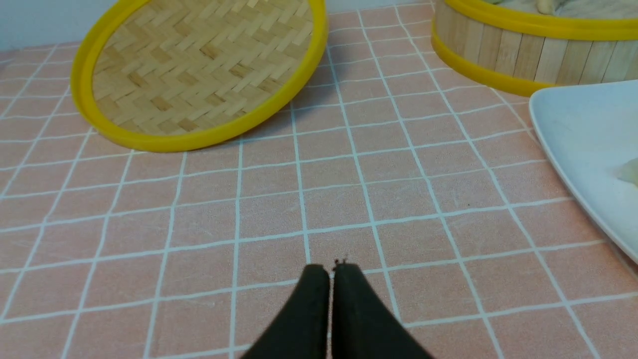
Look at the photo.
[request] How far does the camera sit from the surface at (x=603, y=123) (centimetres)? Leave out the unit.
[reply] 36.5
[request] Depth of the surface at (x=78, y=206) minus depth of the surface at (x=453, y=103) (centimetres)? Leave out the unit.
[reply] -6.6
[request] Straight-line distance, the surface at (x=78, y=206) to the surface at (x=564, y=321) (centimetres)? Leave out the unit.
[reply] 34.1
